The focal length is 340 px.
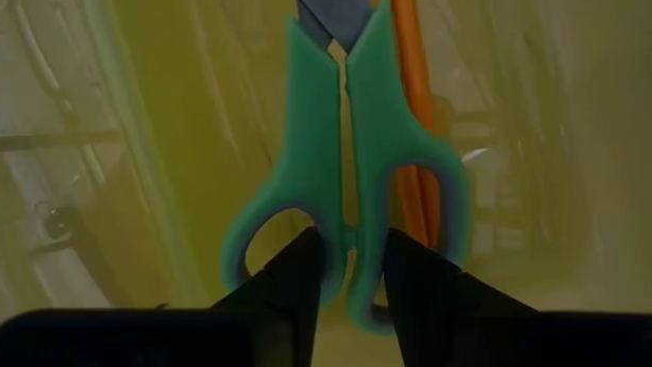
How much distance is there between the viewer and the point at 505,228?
0.12m

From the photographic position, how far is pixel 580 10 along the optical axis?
0.366 feet

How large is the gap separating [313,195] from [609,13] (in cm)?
11.3

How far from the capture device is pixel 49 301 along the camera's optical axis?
0.17m

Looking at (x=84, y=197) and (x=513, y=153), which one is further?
(x=84, y=197)

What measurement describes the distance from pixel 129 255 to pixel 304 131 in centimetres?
11.9

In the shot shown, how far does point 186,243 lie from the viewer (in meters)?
0.15

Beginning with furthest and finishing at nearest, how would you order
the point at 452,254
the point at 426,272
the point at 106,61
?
the point at 106,61, the point at 452,254, the point at 426,272

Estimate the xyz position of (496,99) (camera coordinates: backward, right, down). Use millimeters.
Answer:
(-119, 59, -29)

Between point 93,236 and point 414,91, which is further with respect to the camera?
point 93,236

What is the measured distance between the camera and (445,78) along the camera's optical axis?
12.1 centimetres

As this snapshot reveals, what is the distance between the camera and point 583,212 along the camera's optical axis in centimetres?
11.9

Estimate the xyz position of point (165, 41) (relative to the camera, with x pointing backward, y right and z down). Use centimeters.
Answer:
(-13.5, -6.4, -5.6)

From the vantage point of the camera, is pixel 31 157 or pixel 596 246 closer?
pixel 596 246

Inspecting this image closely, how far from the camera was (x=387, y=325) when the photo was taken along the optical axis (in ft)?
0.34

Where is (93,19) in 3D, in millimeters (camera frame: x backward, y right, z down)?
(-143, -98, -69)

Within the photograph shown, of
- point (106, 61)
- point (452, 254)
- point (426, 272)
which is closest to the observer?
point (426, 272)

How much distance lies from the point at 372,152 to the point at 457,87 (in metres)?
0.05

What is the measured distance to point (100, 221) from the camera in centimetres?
15.8

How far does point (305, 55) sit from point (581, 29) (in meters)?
0.10

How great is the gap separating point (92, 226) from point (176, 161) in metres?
0.06

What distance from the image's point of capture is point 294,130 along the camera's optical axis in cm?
8.9

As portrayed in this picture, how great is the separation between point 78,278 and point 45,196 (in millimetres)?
43
